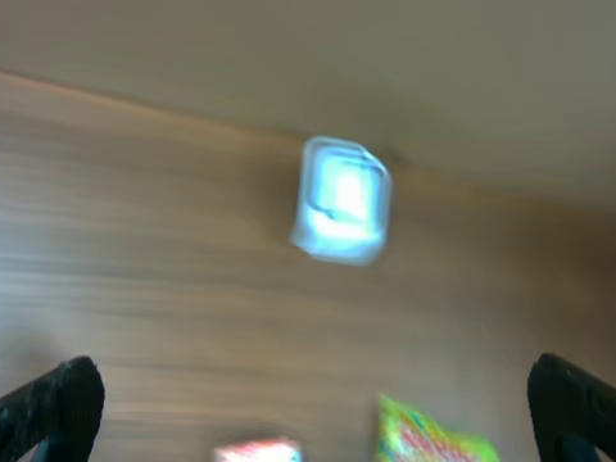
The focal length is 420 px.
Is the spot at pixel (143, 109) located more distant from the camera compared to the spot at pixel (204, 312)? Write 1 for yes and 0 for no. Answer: 1
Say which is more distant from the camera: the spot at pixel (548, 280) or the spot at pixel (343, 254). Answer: That would be the spot at pixel (548, 280).
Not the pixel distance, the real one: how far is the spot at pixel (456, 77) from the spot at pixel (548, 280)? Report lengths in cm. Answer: roughly 36.8cm
